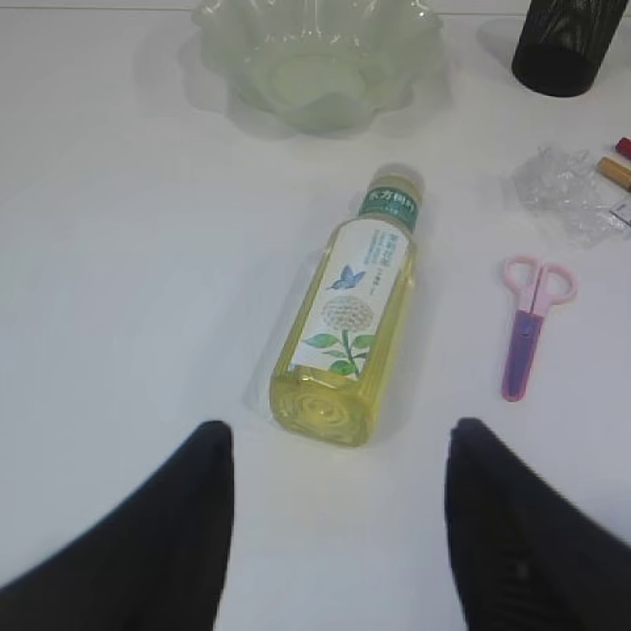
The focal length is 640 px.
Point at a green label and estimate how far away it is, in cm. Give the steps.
Location: (387, 200)
Opposite edges: (366, 198), (417, 214)
Apparent size = √((417 − 366)² + (214 − 198)²) = 53 px
True size ≈ 3.7 cm
Distance = focal length × true size ÷ apparent size = 640 × 3.7 ÷ 53 = 44.7 cm
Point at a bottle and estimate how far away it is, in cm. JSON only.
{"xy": [331, 371], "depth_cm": 33.4}
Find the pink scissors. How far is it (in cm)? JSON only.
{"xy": [535, 299], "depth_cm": 45.0}
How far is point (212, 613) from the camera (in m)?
0.104
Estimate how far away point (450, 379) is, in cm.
40.9
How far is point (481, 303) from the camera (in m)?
0.450
